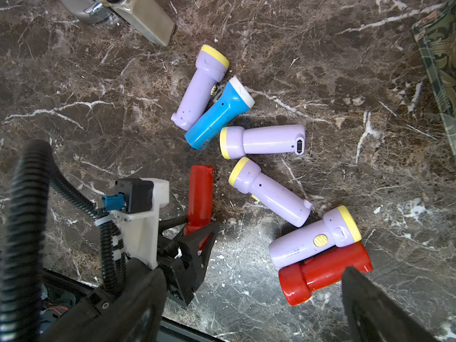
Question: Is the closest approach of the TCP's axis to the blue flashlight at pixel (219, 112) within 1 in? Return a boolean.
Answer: False

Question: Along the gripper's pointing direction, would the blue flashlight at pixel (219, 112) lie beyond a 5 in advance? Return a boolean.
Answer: True

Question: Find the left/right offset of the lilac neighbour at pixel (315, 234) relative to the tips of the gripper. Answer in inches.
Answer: right: 3.2

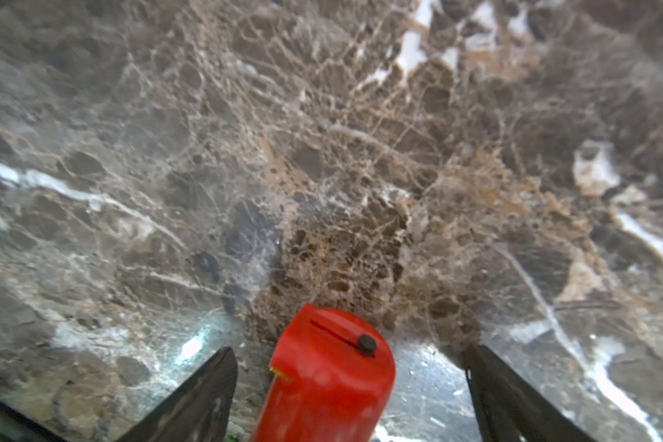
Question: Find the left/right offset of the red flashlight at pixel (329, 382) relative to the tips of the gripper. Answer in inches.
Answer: left: 0.2

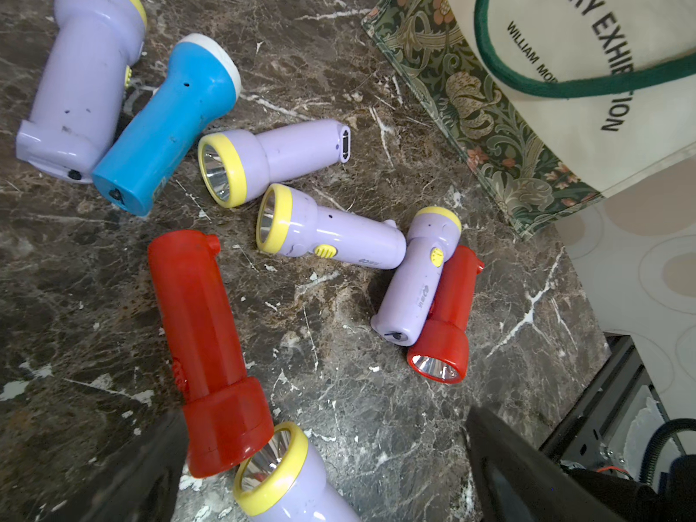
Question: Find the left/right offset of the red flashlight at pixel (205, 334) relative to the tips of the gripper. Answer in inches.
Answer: left: 2.5

